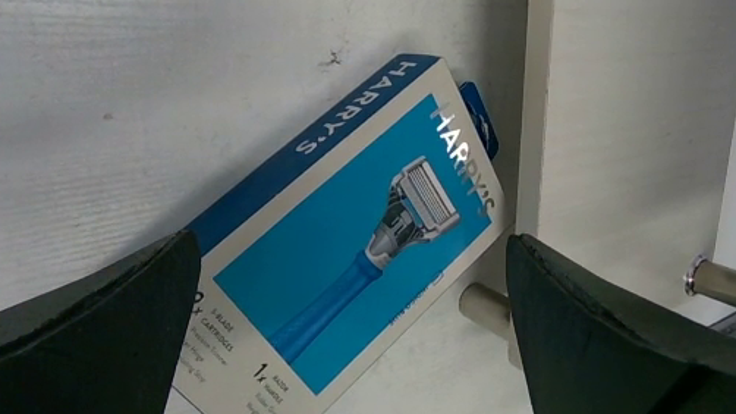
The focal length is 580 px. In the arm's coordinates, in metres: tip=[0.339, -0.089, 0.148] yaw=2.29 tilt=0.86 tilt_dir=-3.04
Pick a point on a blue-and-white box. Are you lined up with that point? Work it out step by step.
Blue-and-white box: pixel (339, 240)
Where the gripper would land if lowered vertically: (200, 159)
Error right in the picture ≈ 0.053 m
Error up in the picture ≈ -0.038 m
Picture right, in the arm's axes = (cos(yaw), sin(yaw)) = (cos(2.29), sin(2.29)) = (-0.659, 0.752)
Picture up, in the arm's axes = (-sin(yaw), cos(yaw)) = (-0.752, -0.659)
Move = error right × picture right + error up × picture up = 0.053 × (-0.659, 0.752) + (-0.038) × (-0.752, -0.659) = (-0.006, 0.065) m
Goal = tip + move = (0.339, -0.089) + (-0.006, 0.065) = (0.333, -0.024) m
Length of the move = √((-0.006)² + 0.065²) = 0.065 m
Lined up (within 0.02 m)? 0.065 ≥ 0.02, so no
